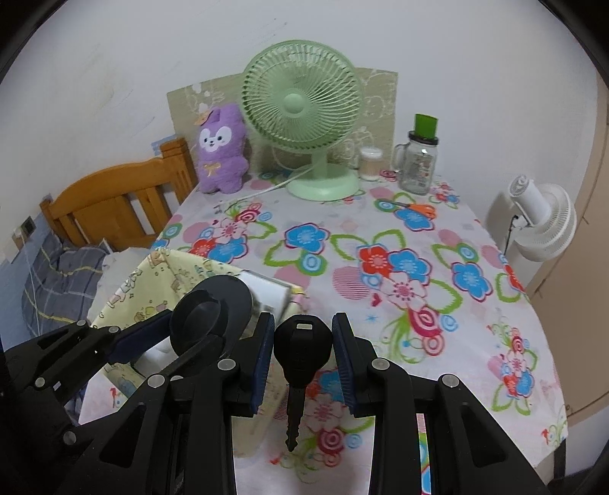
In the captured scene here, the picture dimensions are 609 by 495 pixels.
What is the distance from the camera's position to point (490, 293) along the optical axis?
27.9 centimetres

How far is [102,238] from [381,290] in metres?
1.041

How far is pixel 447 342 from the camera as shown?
238 mm

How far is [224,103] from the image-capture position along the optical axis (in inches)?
18.44

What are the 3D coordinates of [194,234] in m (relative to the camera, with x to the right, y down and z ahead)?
(-0.212, -0.051, 0.423)

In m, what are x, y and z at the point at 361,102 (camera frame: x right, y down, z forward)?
(0.094, -0.254, 0.305)

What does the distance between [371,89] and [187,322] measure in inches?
23.59

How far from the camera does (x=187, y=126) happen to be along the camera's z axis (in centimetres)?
50.2

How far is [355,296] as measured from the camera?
0.302 m

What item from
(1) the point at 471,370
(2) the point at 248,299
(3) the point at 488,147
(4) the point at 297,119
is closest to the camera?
(2) the point at 248,299

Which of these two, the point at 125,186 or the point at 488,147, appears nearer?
the point at 488,147

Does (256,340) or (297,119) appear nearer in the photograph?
(256,340)

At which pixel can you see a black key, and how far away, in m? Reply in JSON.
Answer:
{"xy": [300, 350], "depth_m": 0.110}

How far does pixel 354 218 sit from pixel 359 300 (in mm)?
185

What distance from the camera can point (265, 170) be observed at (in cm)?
60.6

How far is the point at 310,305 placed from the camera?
29.6cm

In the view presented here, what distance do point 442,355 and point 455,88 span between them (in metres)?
0.633

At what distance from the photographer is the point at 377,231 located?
0.395m
